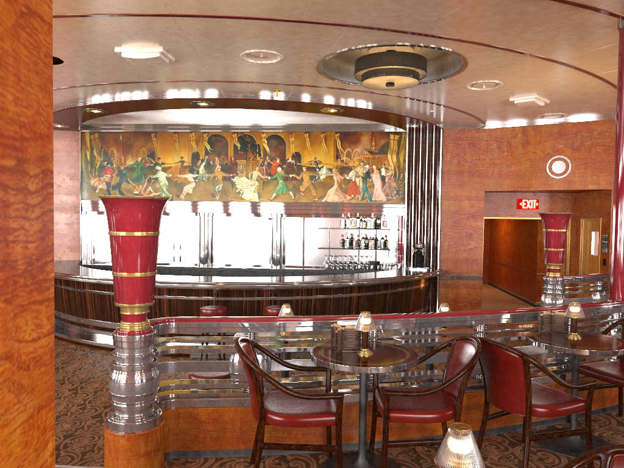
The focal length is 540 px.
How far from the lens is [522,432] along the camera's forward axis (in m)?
3.70

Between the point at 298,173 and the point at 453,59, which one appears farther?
the point at 298,173

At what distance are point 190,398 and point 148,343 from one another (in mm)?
561

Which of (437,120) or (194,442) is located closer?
(194,442)

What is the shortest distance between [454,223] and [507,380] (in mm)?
6804

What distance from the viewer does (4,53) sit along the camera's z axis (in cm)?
84

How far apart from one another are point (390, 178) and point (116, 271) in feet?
25.0

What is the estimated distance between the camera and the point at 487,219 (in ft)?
53.7

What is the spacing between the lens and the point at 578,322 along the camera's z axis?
4.22 meters

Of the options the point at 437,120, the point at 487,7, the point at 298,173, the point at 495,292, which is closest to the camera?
the point at 487,7

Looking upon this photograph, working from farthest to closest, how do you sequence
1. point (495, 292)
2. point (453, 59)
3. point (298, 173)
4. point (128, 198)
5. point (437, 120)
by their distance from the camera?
point (495, 292), point (298, 173), point (437, 120), point (453, 59), point (128, 198)

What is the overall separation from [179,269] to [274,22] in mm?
6422

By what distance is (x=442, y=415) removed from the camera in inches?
119

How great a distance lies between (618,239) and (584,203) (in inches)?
219

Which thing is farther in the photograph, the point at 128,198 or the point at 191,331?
the point at 191,331

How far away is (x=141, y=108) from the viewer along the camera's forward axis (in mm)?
8169

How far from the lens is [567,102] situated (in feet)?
25.1

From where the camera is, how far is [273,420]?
2.93m

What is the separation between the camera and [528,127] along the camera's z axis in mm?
9229

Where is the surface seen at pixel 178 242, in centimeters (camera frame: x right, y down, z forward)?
(-262, 1, 1065)

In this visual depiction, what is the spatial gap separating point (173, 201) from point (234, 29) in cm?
596

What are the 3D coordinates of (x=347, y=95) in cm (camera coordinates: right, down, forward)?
(49, -200, 741)

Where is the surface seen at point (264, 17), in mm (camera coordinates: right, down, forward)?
(-403, -1890, 4556)
